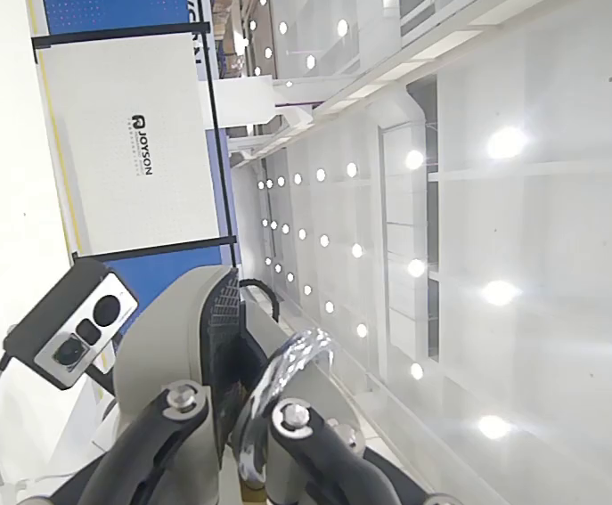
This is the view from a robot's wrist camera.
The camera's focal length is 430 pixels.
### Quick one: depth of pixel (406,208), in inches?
231.6

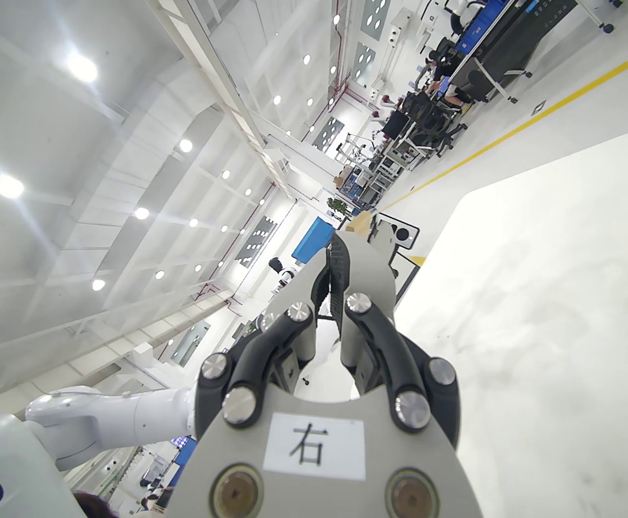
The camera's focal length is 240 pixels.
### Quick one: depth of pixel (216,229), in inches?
223.8

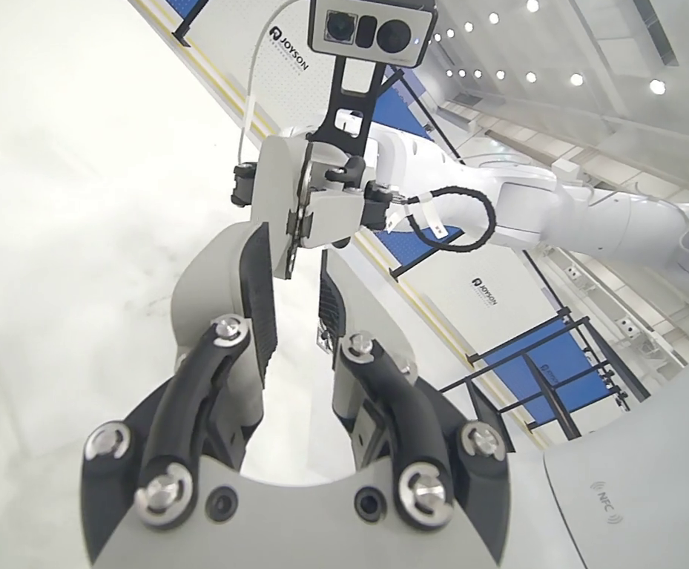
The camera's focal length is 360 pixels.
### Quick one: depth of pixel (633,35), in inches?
161.1

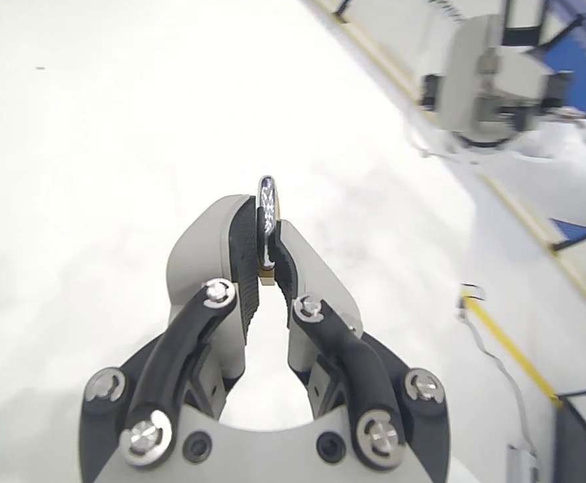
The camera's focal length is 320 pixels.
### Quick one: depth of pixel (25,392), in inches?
6.3

